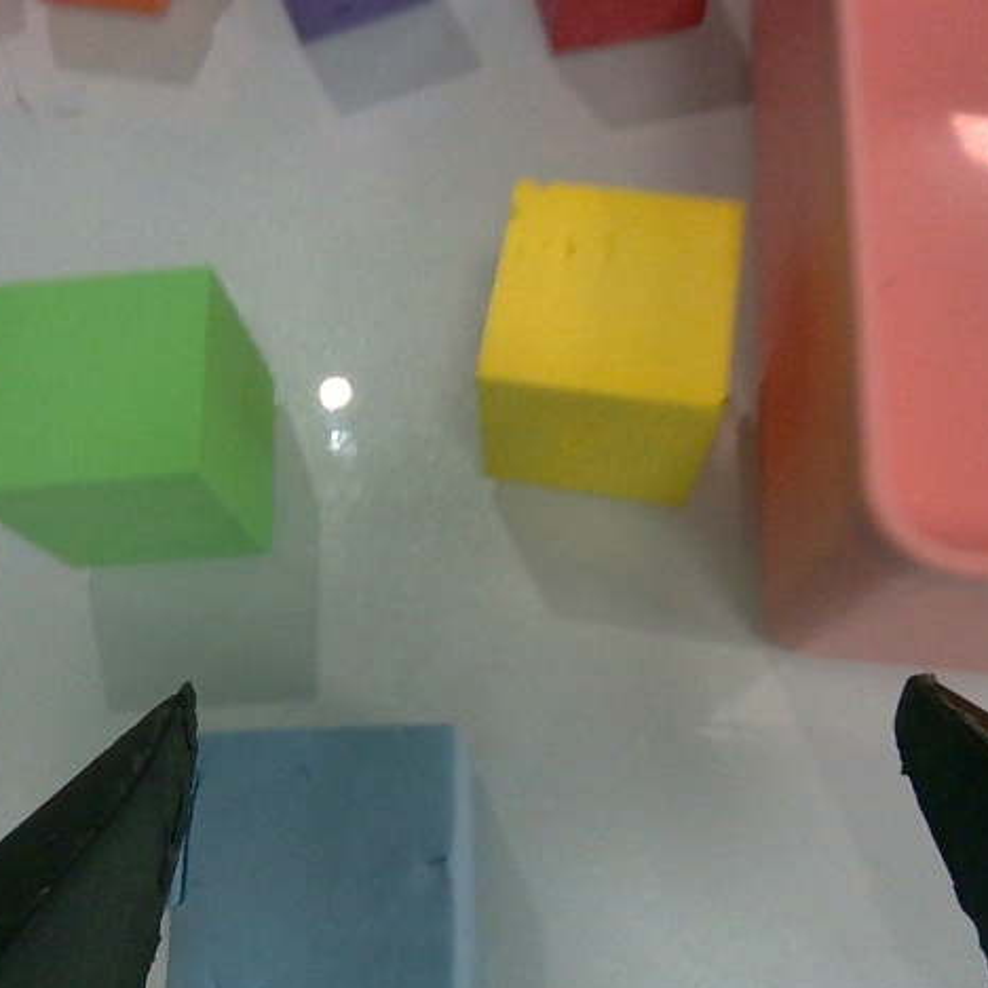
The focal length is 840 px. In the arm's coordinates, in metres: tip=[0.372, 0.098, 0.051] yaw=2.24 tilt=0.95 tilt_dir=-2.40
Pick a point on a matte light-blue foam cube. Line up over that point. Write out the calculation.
Matte light-blue foam cube: at (321, 875)
Spot straight below the gripper: (516, 812)
Offset right in the image ≈ -0.038 m
Offset up in the image ≈ -0.017 m
Image right, in the arm's axes = (cos(yaw), sin(yaw)) = (cos(2.24), sin(2.24)) = (-0.620, 0.784)
Image up, in the arm's axes = (-sin(yaw), cos(yaw)) = (-0.784, -0.620)
Move = offset right × image right + offset up × image up = -0.038 × (-0.620, 0.784) + (-0.017) × (-0.784, -0.620) = (0.037, -0.019) m
Goal = tip + move = (0.372, 0.098) + (0.037, -0.019) = (0.409, 0.079) m
Distance to move = √(0.037² + (-0.019)²) = 0.042 m
Already lined up (within 0.02 m)? 0.042 ≥ 0.02, so no
